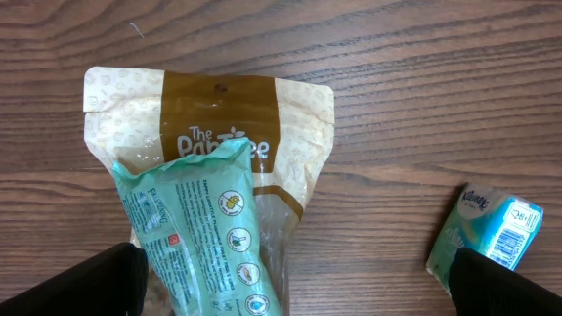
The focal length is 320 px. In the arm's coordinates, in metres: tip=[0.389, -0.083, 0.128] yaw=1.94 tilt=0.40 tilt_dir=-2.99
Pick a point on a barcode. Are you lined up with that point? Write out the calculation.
Barcode: pixel (505, 251)
Where the gripper would land: (278, 193)
Gap right in the picture ≈ 0.137 m
Gap up in the picture ≈ -0.033 m
Picture right, in the arm's axes = (cos(yaw), sin(yaw)) = (cos(1.94), sin(1.94)) = (-0.361, 0.933)
Picture up, in the arm's axes = (-sin(yaw), cos(yaw)) = (-0.933, -0.361)
Move = gap right × picture right + gap up × picture up = 0.137 × (-0.361, 0.933) + (-0.033) × (-0.933, -0.361) = (-0.019, 0.140) m
Target = tip + move = (0.389, -0.083) + (-0.019, 0.140) = (0.370, 0.057) m
Distance to move = √((-0.019)² + 0.140²) = 0.141 m
Lined up (within 0.02 m)? 0.141 ≥ 0.02, so no
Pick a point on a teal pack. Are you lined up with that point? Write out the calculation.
Teal pack: pixel (493, 223)
Where the gripper would land: (278, 193)
Gap right in the picture ≈ 0.132 m
Gap up in the picture ≈ -0.017 m
Picture right, in the arm's axes = (cos(yaw), sin(yaw)) = (cos(1.94), sin(1.94)) = (-0.361, 0.933)
Picture up, in the arm's axes = (-sin(yaw), cos(yaw)) = (-0.933, -0.361)
Move = gap right × picture right + gap up × picture up = 0.132 × (-0.361, 0.933) + (-0.017) × (-0.933, -0.361) = (-0.032, 0.129) m
Target = tip + move = (0.389, -0.083) + (-0.032, 0.129) = (0.357, 0.046) m
Distance to move = √((-0.032)² + 0.129²) = 0.133 m
Lined up (within 0.02 m)? 0.133 ≥ 0.02, so no
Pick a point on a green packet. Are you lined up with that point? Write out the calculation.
Green packet: pixel (189, 202)
Where the gripper would land: (278, 193)
Gap right in the picture ≈ -0.046 m
Gap up in the picture ≈ 0.003 m
Picture right, in the arm's axes = (cos(yaw), sin(yaw)) = (cos(1.94), sin(1.94)) = (-0.361, 0.933)
Picture up, in the arm's axes = (-sin(yaw), cos(yaw)) = (-0.933, -0.361)
Move = gap right × picture right + gap up × picture up = -0.046 × (-0.361, 0.933) + 0.003 × (-0.933, -0.361) = (0.014, -0.044) m
Target = tip + move = (0.389, -0.083) + (0.014, -0.044) = (0.403, -0.127) m
Distance to move = √(0.014² + (-0.044)²) = 0.046 m
Lined up (within 0.02 m)? 0.046 ≥ 0.02, so no
